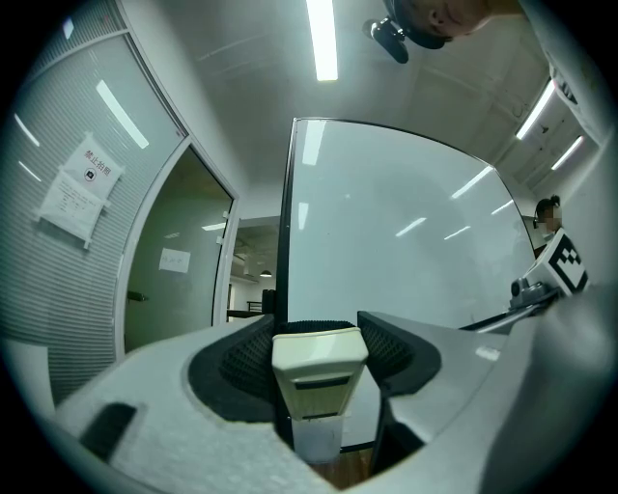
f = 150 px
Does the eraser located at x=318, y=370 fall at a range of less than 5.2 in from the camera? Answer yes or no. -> Yes.
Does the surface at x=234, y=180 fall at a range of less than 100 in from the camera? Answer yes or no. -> Yes.
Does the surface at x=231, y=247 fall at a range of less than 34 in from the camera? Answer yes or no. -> No.
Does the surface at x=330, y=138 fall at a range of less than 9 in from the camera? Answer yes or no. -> No.
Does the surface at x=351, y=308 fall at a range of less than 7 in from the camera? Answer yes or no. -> No.
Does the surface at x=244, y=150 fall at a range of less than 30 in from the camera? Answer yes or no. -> No.
